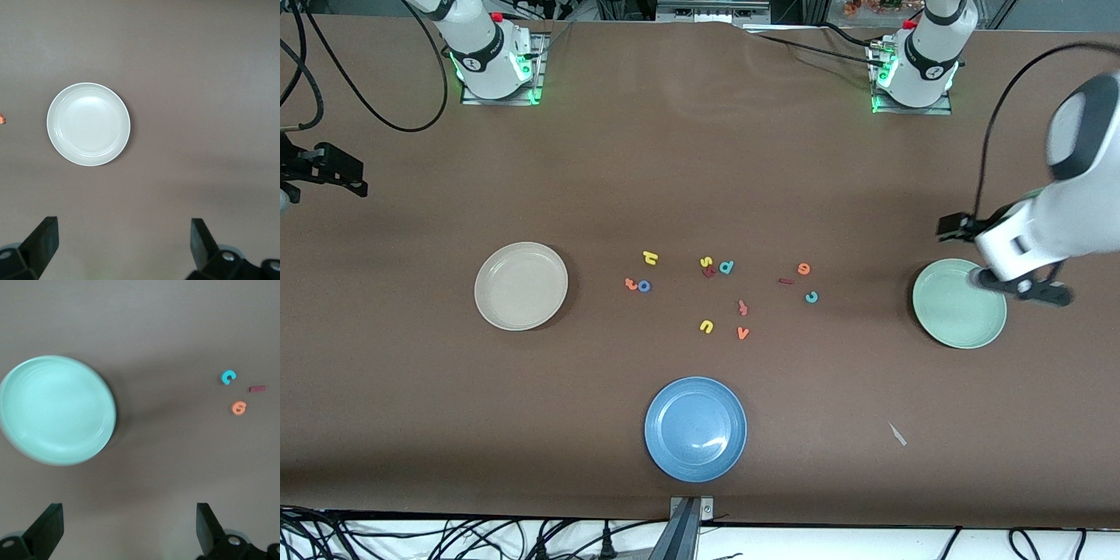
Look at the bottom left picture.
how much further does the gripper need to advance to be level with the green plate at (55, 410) 24.6 centimeters
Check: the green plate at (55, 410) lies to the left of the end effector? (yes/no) yes
